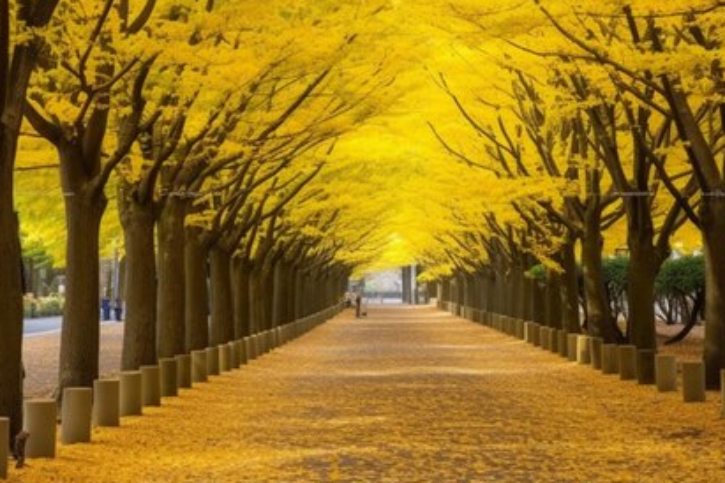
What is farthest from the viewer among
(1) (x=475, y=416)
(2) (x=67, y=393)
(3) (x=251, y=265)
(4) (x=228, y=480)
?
(3) (x=251, y=265)

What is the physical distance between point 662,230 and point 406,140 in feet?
48.1

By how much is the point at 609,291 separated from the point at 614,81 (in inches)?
1324

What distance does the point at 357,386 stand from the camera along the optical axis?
27511 millimetres

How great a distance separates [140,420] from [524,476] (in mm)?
8442

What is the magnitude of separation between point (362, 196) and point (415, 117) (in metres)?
12.1

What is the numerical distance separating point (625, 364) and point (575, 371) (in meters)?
3.58

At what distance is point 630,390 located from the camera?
25886mm

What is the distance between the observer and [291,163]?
3691 centimetres

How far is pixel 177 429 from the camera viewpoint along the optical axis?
1942 centimetres

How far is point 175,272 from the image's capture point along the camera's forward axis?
91.0ft

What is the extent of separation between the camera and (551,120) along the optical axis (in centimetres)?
3212

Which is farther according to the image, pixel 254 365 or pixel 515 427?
pixel 254 365

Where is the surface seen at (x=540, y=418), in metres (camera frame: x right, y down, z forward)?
(2.44, 2.42, 20.22)

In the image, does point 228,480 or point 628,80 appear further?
point 628,80

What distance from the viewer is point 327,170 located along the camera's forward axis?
4229 cm

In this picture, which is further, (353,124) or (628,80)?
(353,124)

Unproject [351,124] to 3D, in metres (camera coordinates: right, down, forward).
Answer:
(-0.21, -2.34, 29.23)

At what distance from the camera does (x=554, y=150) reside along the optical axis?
34.4m

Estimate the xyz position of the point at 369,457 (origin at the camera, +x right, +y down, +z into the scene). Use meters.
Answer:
(0.07, 2.24, 15.28)

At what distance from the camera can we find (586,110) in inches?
1077

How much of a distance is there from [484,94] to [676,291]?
47.2ft

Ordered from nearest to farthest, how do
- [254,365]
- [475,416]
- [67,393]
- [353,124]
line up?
1. [67,393]
2. [475,416]
3. [353,124]
4. [254,365]
